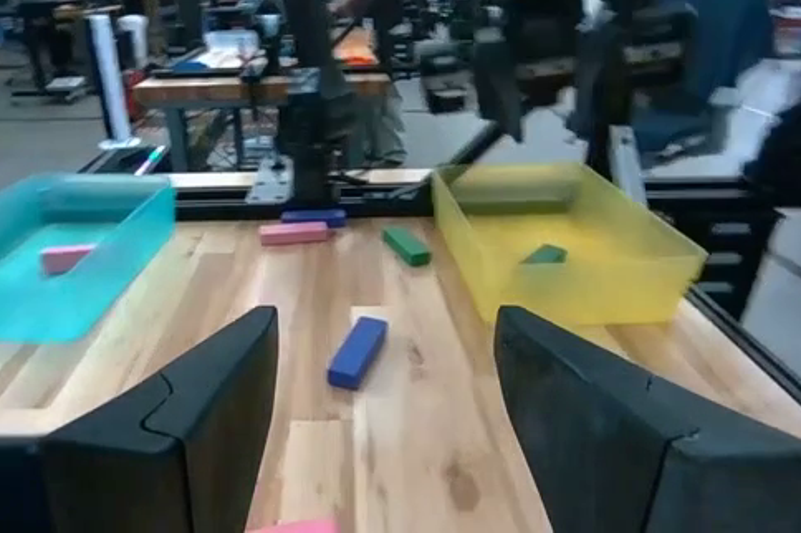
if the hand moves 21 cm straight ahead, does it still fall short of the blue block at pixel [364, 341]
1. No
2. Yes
2

